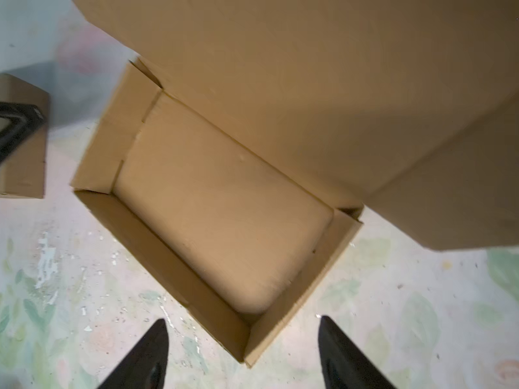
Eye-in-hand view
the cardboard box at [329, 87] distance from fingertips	10.1 cm
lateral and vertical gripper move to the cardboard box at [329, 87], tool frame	right by 3.7 cm, up by 8.7 cm
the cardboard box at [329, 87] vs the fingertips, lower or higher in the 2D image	higher
